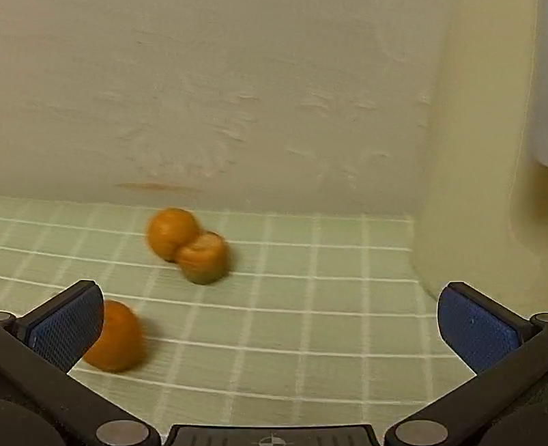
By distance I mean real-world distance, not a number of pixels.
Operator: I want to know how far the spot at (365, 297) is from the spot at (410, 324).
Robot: Roughly 3.7 centimeters
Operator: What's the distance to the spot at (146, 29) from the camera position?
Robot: Roughly 36.4 centimeters
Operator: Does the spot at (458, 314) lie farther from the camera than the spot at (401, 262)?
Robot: No
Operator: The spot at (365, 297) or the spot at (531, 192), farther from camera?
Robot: The spot at (365, 297)
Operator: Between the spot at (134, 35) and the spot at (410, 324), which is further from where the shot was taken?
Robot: The spot at (134, 35)
